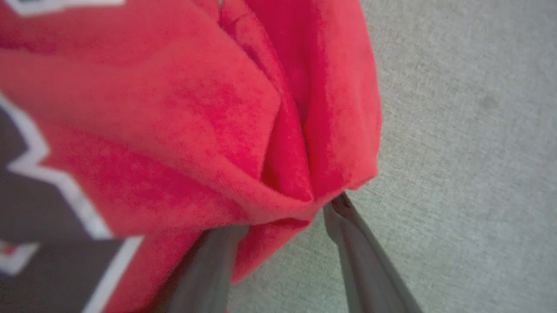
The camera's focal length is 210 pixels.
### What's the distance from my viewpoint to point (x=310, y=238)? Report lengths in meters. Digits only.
0.099

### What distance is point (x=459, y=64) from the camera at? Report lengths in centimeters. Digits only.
11.3

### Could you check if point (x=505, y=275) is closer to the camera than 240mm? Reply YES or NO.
YES

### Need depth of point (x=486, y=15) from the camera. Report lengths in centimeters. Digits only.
12.0

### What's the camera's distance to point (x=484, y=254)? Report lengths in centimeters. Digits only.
10.5

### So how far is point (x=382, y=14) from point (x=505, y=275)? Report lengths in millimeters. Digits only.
152

